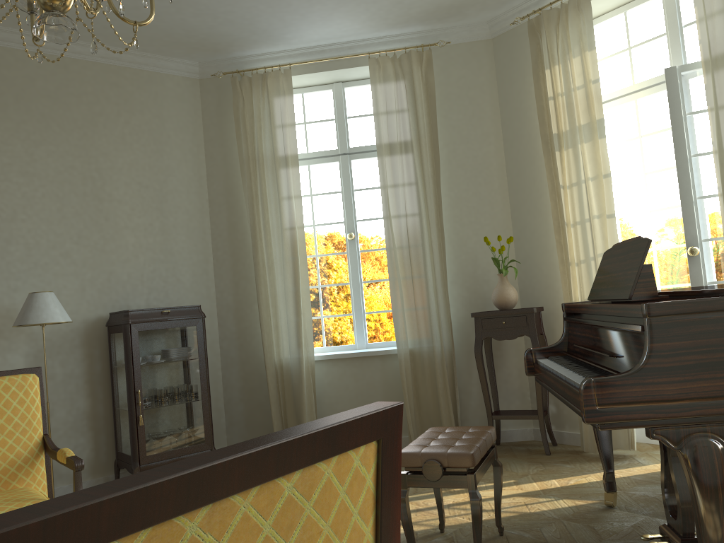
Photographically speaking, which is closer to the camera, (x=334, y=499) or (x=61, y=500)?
(x=61, y=500)

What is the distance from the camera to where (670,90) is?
14.1 feet

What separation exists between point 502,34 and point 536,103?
2.91 feet

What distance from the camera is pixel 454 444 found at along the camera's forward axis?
295cm

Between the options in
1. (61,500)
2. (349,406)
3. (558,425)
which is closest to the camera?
(61,500)

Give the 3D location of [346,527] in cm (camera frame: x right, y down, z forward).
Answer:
(-2, 33, 81)

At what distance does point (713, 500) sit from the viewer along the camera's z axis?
83.8 inches

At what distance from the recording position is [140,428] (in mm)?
4623

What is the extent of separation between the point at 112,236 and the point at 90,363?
1048 mm

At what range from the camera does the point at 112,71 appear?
210 inches

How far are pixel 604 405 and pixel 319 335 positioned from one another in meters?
3.90

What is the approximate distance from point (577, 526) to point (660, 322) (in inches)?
62.5

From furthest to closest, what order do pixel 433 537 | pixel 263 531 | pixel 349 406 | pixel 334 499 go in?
pixel 349 406, pixel 433 537, pixel 334 499, pixel 263 531

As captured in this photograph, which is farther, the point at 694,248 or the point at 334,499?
the point at 694,248

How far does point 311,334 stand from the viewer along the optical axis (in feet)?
17.7

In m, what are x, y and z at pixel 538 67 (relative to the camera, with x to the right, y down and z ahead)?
(1.39, -1.61, 4.94)

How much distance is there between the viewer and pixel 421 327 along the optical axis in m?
5.30

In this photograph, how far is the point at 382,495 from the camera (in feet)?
2.83

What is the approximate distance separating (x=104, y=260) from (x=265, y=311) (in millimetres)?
1374

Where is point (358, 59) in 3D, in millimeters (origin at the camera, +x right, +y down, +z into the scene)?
(-29, -1913, 5646)

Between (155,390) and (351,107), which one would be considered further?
(351,107)

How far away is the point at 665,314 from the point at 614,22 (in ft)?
11.9

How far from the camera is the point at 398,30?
5433 millimetres
